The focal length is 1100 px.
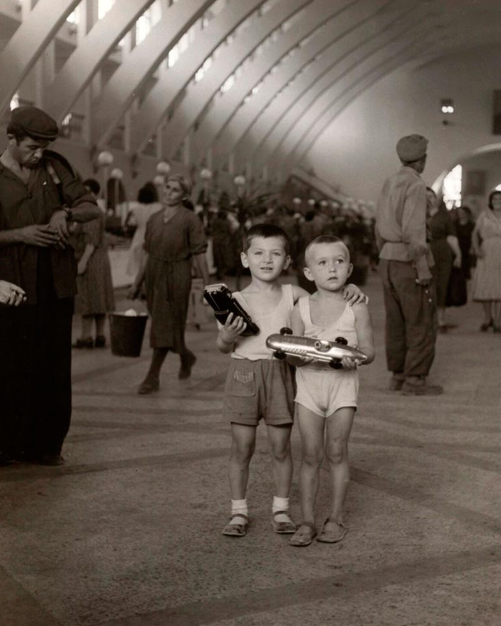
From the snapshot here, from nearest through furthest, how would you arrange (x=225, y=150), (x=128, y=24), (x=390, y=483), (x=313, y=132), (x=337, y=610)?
(x=337, y=610)
(x=390, y=483)
(x=128, y=24)
(x=225, y=150)
(x=313, y=132)

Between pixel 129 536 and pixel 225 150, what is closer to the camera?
pixel 129 536

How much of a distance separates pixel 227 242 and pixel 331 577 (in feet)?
48.0

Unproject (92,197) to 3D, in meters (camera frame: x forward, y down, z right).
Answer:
(5.10, -0.53, -0.73)

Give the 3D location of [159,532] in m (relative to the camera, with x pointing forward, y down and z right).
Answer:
(3.96, 0.79, -0.33)

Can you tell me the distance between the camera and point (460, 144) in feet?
139

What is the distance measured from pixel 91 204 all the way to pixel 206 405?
2.02 m

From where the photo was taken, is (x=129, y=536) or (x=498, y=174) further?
(x=498, y=174)

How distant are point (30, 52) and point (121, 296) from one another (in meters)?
4.21

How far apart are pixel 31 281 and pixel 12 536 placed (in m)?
1.40

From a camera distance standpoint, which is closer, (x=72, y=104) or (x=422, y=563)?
(x=422, y=563)

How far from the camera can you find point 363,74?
126 ft

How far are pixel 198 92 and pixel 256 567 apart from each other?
24.8 m

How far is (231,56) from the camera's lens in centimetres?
2709

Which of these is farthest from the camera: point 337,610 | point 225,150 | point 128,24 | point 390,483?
point 225,150

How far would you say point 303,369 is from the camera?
3.79m

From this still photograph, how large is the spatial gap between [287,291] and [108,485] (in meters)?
1.30

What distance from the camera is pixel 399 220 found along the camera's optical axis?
23.5ft

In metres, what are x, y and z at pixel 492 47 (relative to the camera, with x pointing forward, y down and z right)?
(40.98, -9.86, 9.00)

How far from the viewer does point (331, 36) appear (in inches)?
1202

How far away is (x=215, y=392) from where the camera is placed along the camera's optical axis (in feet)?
24.0

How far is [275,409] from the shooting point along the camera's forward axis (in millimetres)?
3878

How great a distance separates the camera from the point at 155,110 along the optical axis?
25178 millimetres
